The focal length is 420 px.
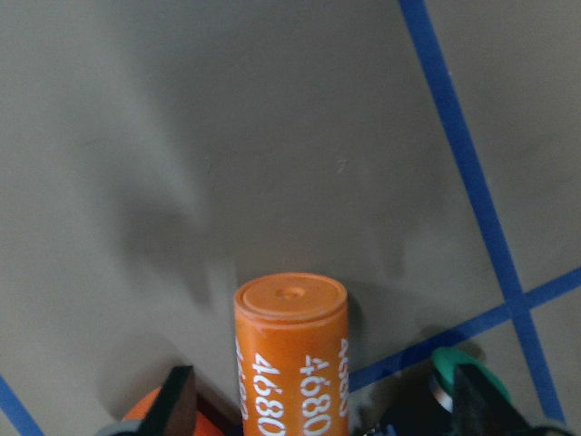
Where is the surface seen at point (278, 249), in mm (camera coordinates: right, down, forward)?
(-7, 15, 193)

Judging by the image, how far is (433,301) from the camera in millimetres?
205

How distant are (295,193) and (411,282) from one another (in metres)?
0.071

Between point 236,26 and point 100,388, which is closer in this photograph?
point 236,26

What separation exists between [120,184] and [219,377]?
103 mm

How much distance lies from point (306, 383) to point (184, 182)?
3.83 inches

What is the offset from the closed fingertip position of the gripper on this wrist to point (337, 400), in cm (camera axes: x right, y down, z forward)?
(0.5, 1.4, 0.6)

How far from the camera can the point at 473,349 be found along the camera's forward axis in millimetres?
213

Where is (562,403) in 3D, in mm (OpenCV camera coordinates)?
(144, 100, 225)

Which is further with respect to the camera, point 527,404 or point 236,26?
point 527,404

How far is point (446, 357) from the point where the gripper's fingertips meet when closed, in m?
0.065

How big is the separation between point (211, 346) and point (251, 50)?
136mm

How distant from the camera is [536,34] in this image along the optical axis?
0.594ft

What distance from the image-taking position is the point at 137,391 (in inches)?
8.02

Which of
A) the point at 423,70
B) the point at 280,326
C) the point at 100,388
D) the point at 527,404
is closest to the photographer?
the point at 280,326

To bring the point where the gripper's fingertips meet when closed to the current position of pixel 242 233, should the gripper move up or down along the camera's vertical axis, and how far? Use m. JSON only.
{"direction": "up", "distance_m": 0.051}

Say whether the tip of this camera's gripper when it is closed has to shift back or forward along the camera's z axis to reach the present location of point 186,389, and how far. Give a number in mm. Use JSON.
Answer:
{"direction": "back", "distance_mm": 28}

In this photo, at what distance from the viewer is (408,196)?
0.193 metres

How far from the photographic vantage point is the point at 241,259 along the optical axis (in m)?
0.193

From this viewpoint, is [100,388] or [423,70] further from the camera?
[100,388]

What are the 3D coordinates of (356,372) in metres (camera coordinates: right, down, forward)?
(0.031, 0.078, 0.210)

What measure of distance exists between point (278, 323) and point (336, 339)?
0.080 ft

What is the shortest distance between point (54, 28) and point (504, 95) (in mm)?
190

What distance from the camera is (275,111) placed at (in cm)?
18.0

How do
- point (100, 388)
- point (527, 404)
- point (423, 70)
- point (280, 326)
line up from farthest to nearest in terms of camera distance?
point (527, 404) → point (100, 388) → point (423, 70) → point (280, 326)

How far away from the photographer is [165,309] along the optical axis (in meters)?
0.196

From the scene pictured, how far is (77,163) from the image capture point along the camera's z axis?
0.585 ft
